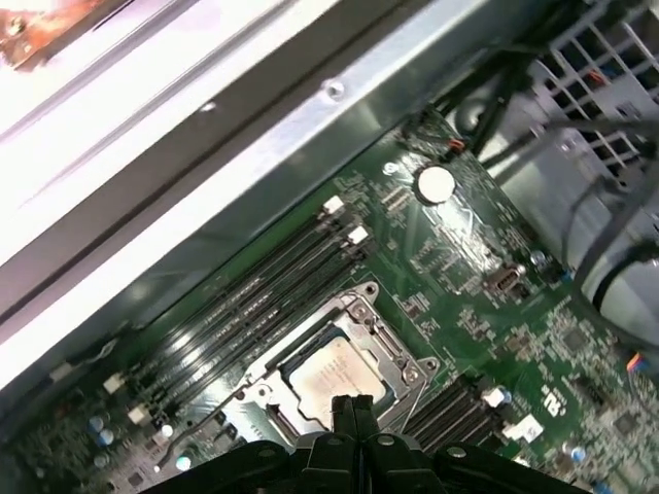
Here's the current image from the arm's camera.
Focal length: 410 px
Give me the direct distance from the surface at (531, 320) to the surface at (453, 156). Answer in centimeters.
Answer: Roughly 10.6 centimeters
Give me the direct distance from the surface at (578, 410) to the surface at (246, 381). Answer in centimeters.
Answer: Roughly 19.5 centimeters
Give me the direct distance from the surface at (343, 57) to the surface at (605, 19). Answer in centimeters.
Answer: Roughly 17.7 centimeters
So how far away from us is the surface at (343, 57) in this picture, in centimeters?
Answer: Roughly 8.1 centimeters
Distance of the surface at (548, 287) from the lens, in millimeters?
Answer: Roughly 239 millimeters
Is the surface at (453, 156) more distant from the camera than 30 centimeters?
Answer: No
